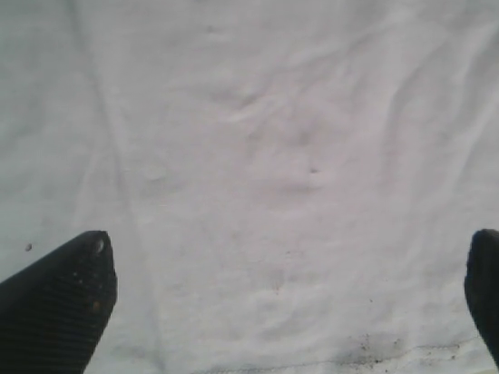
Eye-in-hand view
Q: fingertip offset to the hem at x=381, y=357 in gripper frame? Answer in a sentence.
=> Relative to the jaws and in their own frame, the hem at x=381, y=357 is 4.8 centimetres right, 11.4 centimetres down and 8.0 centimetres forward.
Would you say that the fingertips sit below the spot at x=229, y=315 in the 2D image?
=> No.
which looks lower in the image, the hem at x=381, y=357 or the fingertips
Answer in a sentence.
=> The hem at x=381, y=357 is lower in the image.
